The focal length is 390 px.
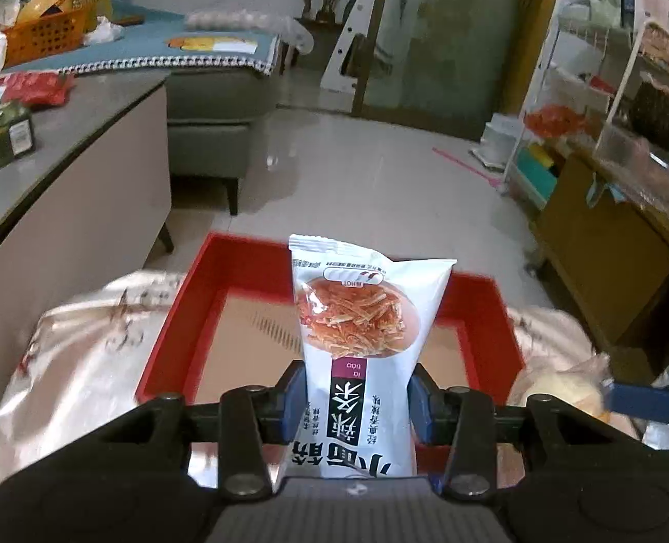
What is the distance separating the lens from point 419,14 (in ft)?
4.901

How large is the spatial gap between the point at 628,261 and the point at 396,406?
28.25 inches

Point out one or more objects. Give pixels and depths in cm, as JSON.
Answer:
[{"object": "red box", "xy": [184, 326], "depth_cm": 28.6}]

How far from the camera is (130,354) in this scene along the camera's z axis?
0.305m

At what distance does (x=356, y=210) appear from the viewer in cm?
108.6

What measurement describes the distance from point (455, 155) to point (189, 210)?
116.6cm

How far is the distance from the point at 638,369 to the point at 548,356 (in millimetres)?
427

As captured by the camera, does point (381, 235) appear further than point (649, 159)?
Yes

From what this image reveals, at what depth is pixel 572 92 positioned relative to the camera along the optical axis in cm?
95.1

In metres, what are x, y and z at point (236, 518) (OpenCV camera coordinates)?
(-0.016, 0.039, 0.050)

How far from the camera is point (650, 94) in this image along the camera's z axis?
2.035 ft

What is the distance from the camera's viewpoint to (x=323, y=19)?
2.387 meters

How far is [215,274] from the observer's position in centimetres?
35.5

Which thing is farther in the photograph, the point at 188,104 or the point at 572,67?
the point at 572,67

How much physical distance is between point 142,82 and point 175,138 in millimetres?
235

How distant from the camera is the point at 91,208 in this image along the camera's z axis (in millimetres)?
404

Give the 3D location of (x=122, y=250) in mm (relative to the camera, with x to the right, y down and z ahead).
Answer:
(-325, -33, 524)

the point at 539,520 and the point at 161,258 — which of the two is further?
the point at 161,258
